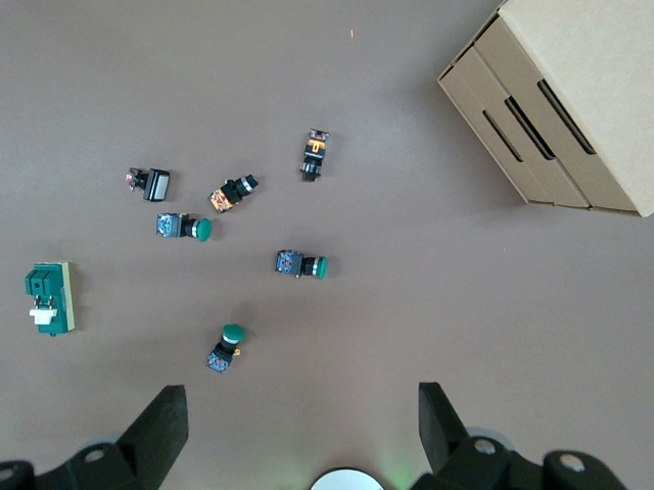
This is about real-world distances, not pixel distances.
The straight-line distance between the spot at pixel (405, 298) and the spot at pixel (563, 375) is 304 mm.
The depth of the spot at pixel (563, 375) is 667 mm.
The distance from the spot at pixel (519, 287) to the spot at pixel (172, 197) is 588 mm.
Measured in 3D, the distance from the spot at pixel (52, 419) to the spot at pixel (248, 300) is 440 mm.
Seen from the camera, the spot at pixel (248, 300) lies at a depth of 668 mm.
The distance between the lens and the spot at pixel (388, 31) is 589 mm.
From where the picture was taken, the spot at pixel (519, 287) is about 646 mm away.
